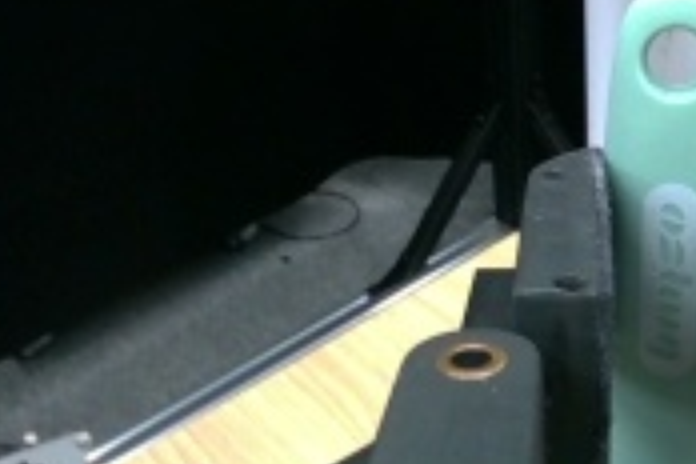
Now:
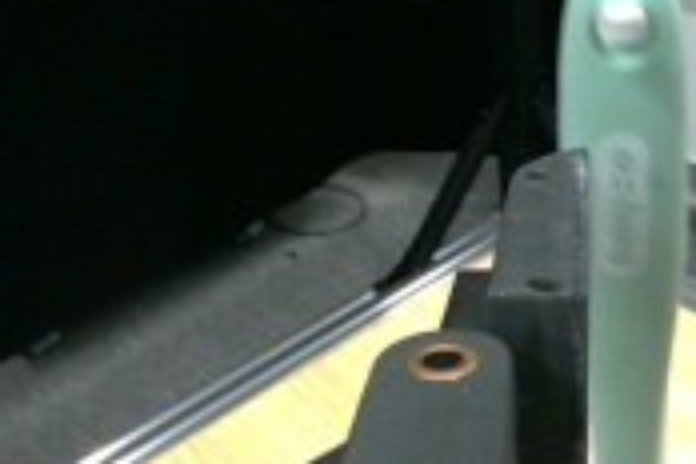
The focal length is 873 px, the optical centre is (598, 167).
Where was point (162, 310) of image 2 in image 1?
[154, 312]
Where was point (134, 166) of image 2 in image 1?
[129, 167]
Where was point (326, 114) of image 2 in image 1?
[321, 118]
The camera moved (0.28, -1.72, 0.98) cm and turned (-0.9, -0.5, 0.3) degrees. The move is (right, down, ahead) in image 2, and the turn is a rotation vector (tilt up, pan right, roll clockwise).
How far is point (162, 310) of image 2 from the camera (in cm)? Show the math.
Same point in image 1: (154, 312)
Lens distortion: small
Corrected for the turn = (154, 312) rotated by (0.9, 0.5, -0.3) degrees = (165, 300)
Disparity in y = 300 - 310 = -10 px
Pixels from centre = 300 - 167 = 133 px
Depth = (focal length * move down - pixels from centre * move ahead) / disparity = (873 * (-1.72) - 133 * 0.98) / (-10) = (-1501.56 - 130.34) / (-10) = -1631.9 / (-10) = 163.2 cm
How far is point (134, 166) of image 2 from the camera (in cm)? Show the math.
Same point in image 1: (129, 167)
Lens distortion: small
Corrected for the turn = (129, 167) rotated by (0.9, 0.5, -0.3) degrees = (139, 156)
Disparity in y = 156 - 166 = -10 px
Pixels from centre = 156 - 167 = -11 px
Depth = (focal length * move down - pixels from centre * move ahead) / disparity = (873 * (-1.72) - (-11) * 0.98) / (-10) = (-1501.56 - (-10.78)) / (-10) = -1490.78 / (-10) = 149.1 cm
